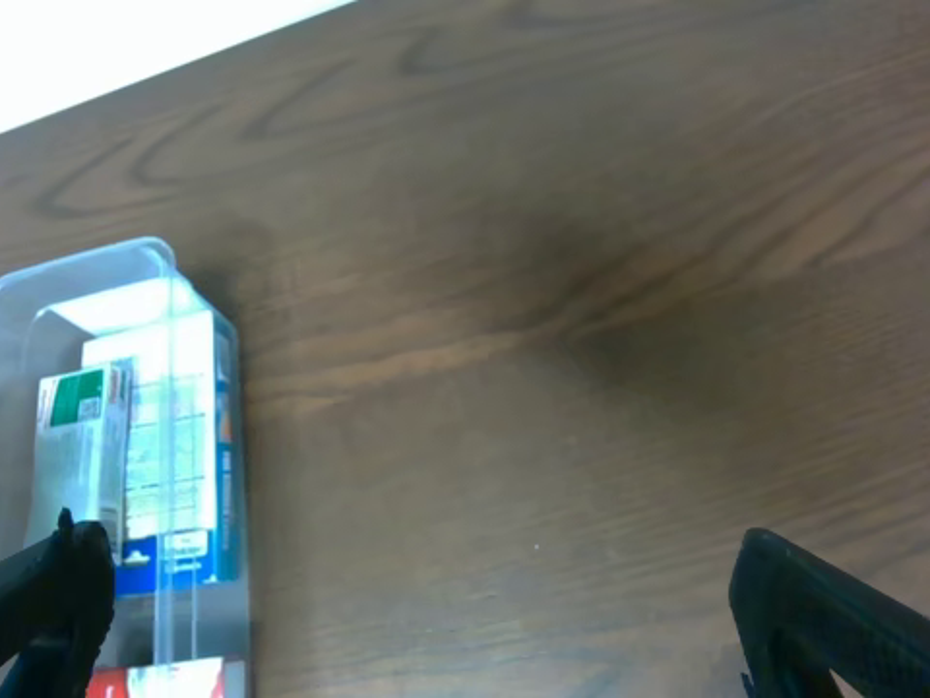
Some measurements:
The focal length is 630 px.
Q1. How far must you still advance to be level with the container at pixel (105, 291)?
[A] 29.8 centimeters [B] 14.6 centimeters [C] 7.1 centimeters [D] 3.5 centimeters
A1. A

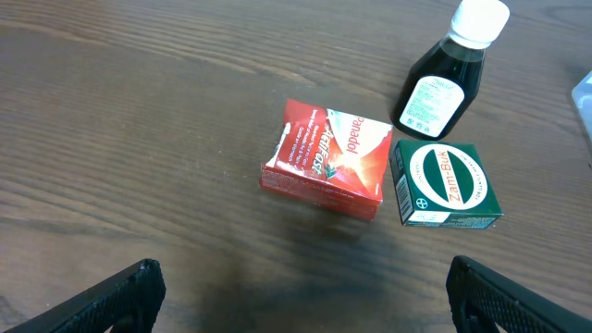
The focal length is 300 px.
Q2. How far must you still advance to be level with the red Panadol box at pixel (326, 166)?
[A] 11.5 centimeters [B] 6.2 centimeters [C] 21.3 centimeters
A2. A

